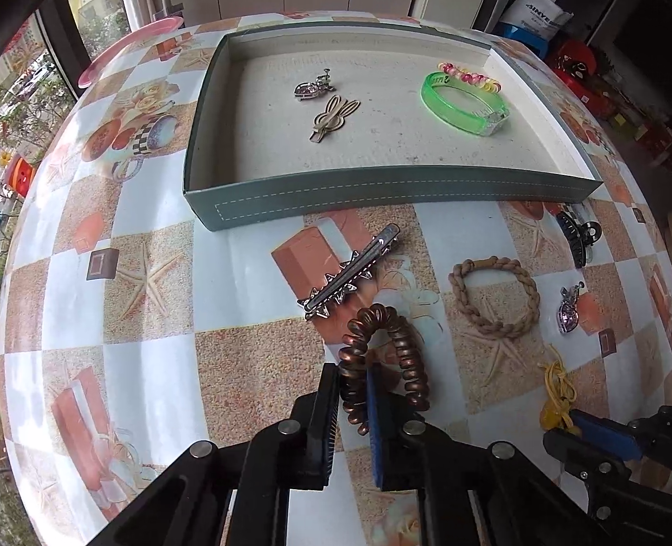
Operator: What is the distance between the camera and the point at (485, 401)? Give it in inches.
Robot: roughly 5 inches
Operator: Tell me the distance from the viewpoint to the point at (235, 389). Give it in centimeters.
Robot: roughly 12 centimeters
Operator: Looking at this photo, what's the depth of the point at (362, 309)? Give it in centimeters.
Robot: roughly 12 centimeters
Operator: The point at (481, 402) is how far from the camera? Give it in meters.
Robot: roughly 0.12 meters
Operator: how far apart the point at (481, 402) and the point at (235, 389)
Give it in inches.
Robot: roughly 5 inches
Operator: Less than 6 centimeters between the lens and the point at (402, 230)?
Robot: no
